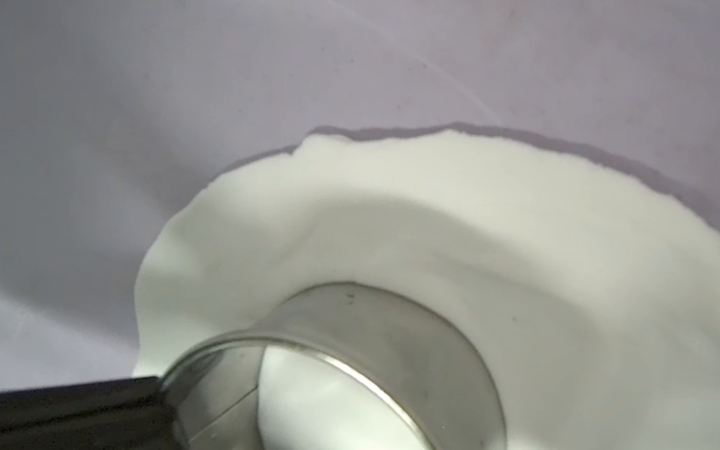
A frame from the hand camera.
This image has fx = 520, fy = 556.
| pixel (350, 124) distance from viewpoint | 11.2cm |
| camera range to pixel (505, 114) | 9.6cm |
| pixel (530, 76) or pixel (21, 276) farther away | pixel (21, 276) |
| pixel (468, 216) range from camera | 10.4cm |
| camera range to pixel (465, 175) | 10.2cm |
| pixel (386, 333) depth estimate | 10.6cm |
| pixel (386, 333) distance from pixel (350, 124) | 4.2cm |
